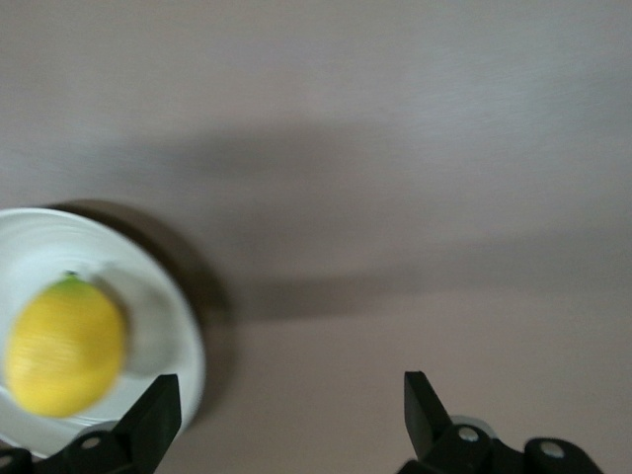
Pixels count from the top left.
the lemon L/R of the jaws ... Left.
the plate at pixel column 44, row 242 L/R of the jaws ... Left.
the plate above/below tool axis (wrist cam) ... 2 inches up.
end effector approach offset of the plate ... 4 inches.
